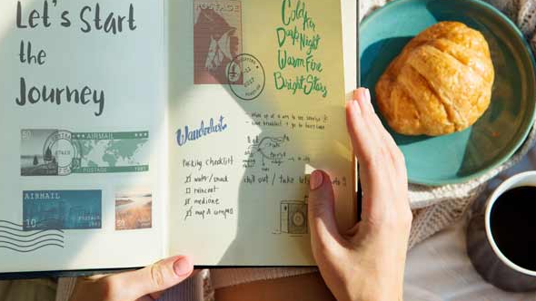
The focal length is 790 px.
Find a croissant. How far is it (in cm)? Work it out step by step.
Position in the image: (437, 82)
Opposite edges: (389, 125), (484, 39)
Span in pixels = √((484 − 389)² + (125 − 39)²) = 128 px
True span ≈ 10.6 cm
Depth = focal length × true span ÷ span in pixels = 790 × 10.6 ÷ 128 = 65.4 cm
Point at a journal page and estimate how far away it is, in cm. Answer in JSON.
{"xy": [70, 118], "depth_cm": 52.8}
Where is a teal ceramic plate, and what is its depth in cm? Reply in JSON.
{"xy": [505, 85], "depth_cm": 69.9}
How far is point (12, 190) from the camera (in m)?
0.526
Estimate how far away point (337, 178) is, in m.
0.552
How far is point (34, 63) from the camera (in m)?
0.529
